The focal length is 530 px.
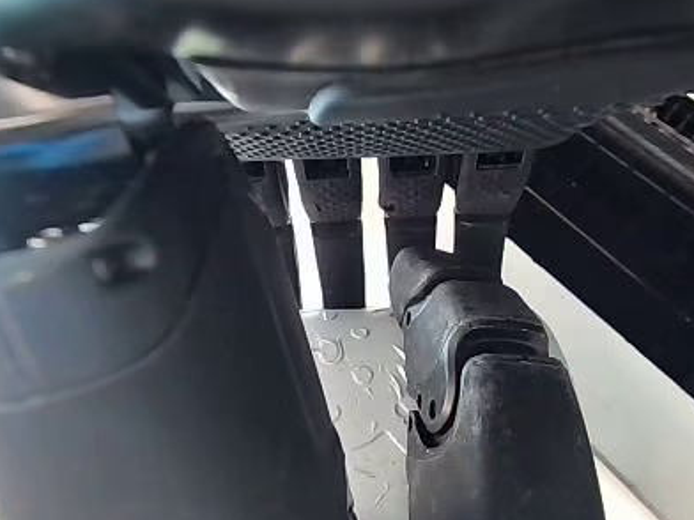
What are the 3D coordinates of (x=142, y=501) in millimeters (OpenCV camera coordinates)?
(-20, 23, 54)

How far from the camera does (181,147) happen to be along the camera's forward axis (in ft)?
0.174

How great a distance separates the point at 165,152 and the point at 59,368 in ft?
0.071

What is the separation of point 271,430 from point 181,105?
0.036 m

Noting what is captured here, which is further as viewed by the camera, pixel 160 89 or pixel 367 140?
pixel 367 140

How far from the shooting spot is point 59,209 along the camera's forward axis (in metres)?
0.050

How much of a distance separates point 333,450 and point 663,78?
5.8 cm

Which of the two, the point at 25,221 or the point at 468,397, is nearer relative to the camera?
the point at 25,221

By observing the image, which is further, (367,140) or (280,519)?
(367,140)

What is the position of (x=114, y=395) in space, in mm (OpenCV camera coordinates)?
(-21, 12, 50)

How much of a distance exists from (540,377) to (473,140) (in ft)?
0.118

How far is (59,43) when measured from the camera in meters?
0.047

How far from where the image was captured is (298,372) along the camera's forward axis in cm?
6.4

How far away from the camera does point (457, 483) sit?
0.238ft

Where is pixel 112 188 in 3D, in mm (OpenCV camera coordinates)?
(-22, -7, 50)

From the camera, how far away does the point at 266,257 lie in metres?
0.061

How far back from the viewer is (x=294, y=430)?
0.063 meters

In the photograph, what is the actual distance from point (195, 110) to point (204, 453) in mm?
36

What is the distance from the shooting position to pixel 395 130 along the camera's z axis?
0.079 m

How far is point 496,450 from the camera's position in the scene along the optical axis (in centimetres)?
7.1
